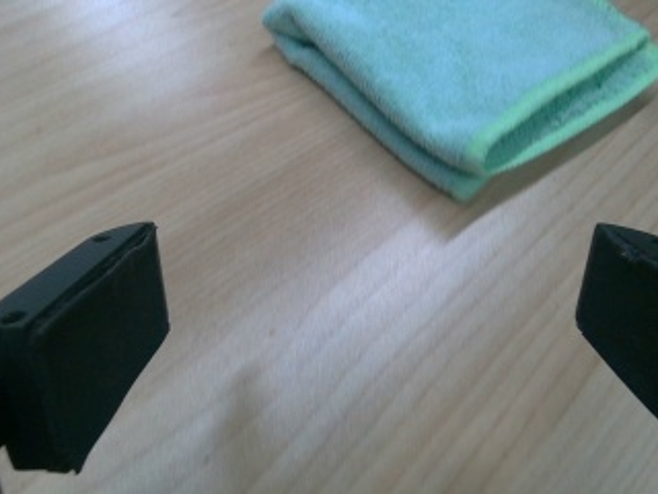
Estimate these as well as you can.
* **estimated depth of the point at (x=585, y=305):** 92mm
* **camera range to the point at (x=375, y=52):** 175mm
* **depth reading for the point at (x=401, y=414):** 130mm
